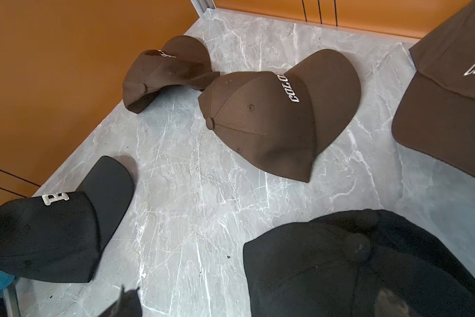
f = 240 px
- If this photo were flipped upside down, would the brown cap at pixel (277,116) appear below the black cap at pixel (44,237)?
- Yes.
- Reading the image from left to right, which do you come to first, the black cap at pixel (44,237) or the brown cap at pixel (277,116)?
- The black cap.
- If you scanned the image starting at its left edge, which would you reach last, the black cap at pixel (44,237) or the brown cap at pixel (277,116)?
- The brown cap.
